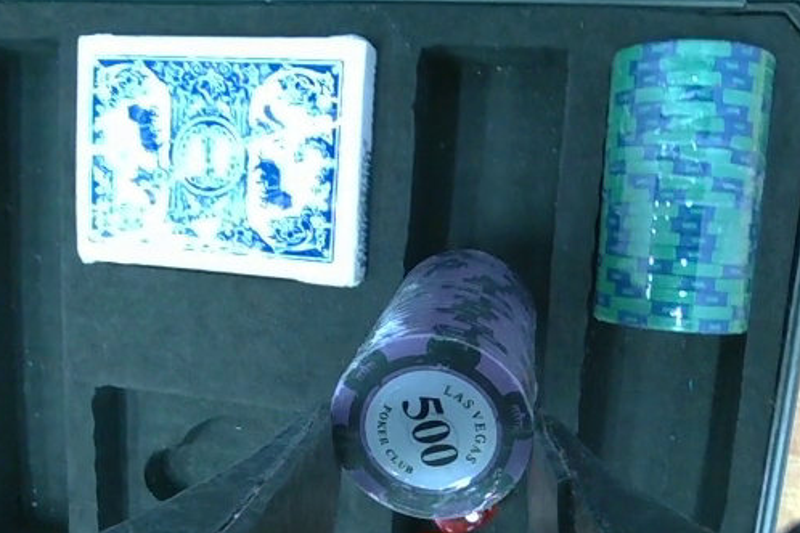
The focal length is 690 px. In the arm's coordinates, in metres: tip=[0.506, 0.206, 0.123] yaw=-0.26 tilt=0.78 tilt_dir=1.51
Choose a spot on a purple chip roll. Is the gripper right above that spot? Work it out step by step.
Purple chip roll: pixel (436, 390)
Where the gripper would land: (433, 422)
Error right in the picture: about 0.006 m
Error up in the picture: about 0.011 m
Picture right, in the arm's axes = (cos(yaw), sin(yaw)) = (cos(-0.26), sin(-0.26)) = (0.966, -0.257)
Picture up, in the arm's axes = (-sin(yaw), cos(yaw)) = (0.257, 0.966)
Move = error right * picture right + error up * picture up = 0.006 * (0.966, -0.257) + 0.011 * (0.257, 0.966) = (0.009, 0.009) m
Target = tip + move = (0.506, 0.206) + (0.009, 0.009) = (0.515, 0.215) m
Distance to move = sqrt(0.009^2 + 0.009^2) = 0.013 m
Lined up (within 0.02 m)? 0.013 < 0.02, so yes
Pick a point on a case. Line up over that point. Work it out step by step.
Case: pixel (44, 387)
Where the gripper would land: (433, 422)
Error right in the picture: about -0.166 m
Error up in the picture: about -0.011 m, ignoring height (the point only appears above the landing spot because of the viewpoint)
Picture right, in the arm's axes = (cos(yaw), sin(yaw)) = (cos(-0.26), sin(-0.26)) = (0.966, -0.257)
Picture up, in the arm's axes = (-sin(yaw), cos(yaw)) = (0.257, 0.966)
Move = error right * picture right + error up * picture up = -0.166 * (0.966, -0.257) + (-0.011) * (0.257, 0.966) = (-0.163, 0.032) m
Target = tip + move = (0.506, 0.206) + (-0.163, 0.032) = (0.343, 0.238) m
Distance to move = sqrt((-0.163)^2 + 0.032^2) = 0.166 m
Already lined up (within 0.02 m)? 0.166 >= 0.02, so no
